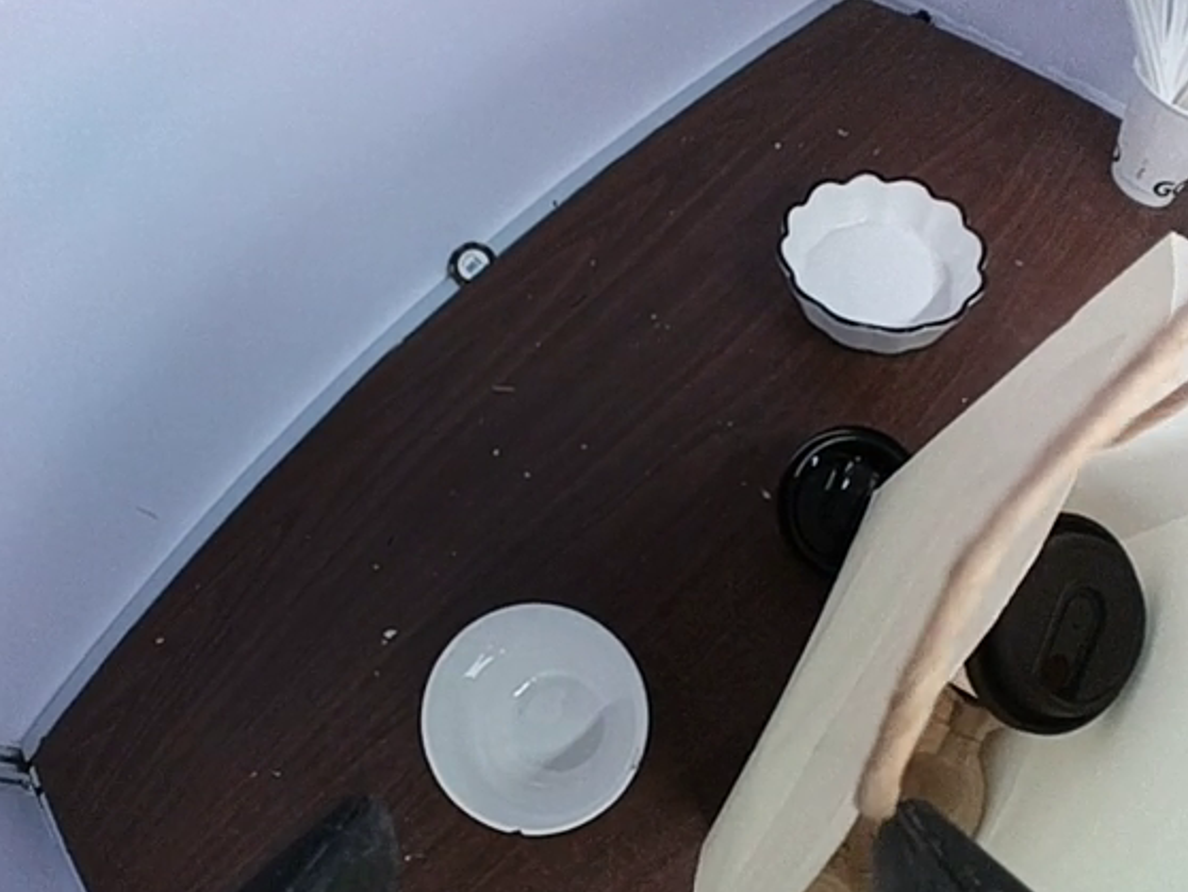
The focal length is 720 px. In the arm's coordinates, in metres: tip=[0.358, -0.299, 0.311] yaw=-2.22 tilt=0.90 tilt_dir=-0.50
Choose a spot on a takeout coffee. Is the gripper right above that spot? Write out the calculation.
Takeout coffee: pixel (1057, 622)
Spot straight below the gripper: (738, 814)
Offset right in the picture ≈ 0.135 m
Offset up in the picture ≈ 0.062 m
Picture right, in the arm's axes = (cos(yaw), sin(yaw)) = (cos(-2.22), sin(-2.22)) = (-0.605, -0.797)
Picture up, in the arm's axes = (-sin(yaw), cos(yaw)) = (0.797, -0.605)
Move = offset right × picture right + offset up × picture up = 0.135 × (-0.605, -0.797) + 0.062 × (0.797, -0.605) = (-0.032, -0.145) m
New position = tip + move = (0.358, -0.299) + (-0.032, -0.145) = (0.326, -0.444) m
Length of the move = √((-0.032)² + (-0.145)²) = 0.148 m
Lined up (within 0.02 m)? 0.148 ≥ 0.02, so no
